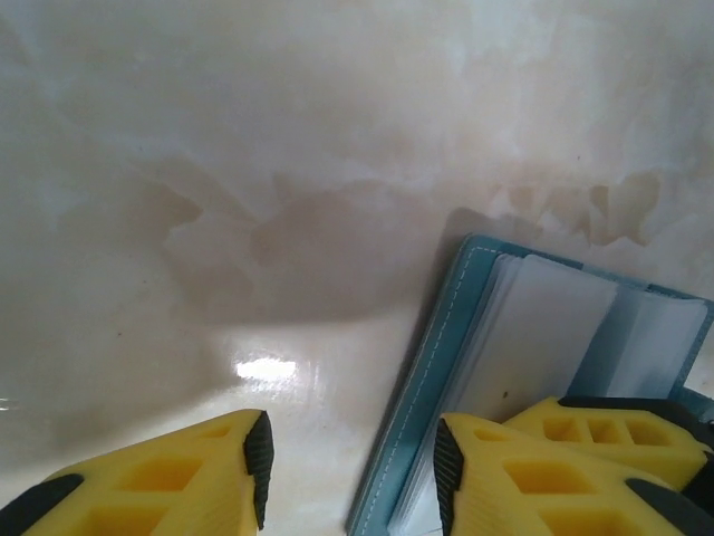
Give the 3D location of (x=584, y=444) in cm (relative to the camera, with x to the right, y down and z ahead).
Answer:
(6.7, 4.9, 12.4)

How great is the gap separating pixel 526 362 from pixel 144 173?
0.119 meters

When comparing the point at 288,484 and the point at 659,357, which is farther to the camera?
the point at 659,357

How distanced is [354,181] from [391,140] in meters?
0.013

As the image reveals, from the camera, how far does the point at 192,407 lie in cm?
10.1

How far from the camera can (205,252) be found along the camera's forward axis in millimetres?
91

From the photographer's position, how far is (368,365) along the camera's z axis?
121mm

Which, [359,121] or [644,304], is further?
[644,304]

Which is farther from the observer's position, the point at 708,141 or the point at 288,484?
the point at 708,141

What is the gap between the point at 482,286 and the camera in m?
0.120

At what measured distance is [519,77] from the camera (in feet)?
0.375

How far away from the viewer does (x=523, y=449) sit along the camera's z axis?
7.2cm

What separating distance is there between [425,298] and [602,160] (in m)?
0.076

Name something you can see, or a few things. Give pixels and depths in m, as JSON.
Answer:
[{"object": "card holder", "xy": [502, 346], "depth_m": 0.130}]

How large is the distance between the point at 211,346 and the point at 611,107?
135 millimetres

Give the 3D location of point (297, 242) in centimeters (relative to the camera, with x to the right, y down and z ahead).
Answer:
(-1.2, -0.7, 10.0)

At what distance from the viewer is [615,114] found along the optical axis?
13.6 centimetres

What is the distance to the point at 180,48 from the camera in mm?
78
